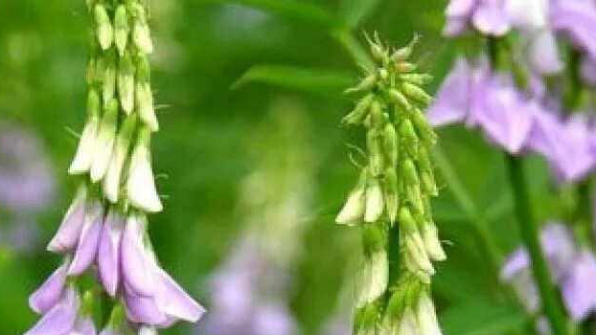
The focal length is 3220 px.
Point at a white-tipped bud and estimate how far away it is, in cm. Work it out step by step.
Position in the image: (103, 144)
Opposite edges: (95, 181), (114, 101)
Size in pixels = sqrt((114 - 95)**2 + (181 - 101)**2) = 82 px
Actual size ~ 1.0 cm
Distance from the camera = focal length * actual size / size in pixels = 3220 * 1.0 / 82 = 39.3 cm
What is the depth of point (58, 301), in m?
0.42
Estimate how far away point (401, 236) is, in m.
0.39
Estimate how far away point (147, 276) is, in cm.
40.9
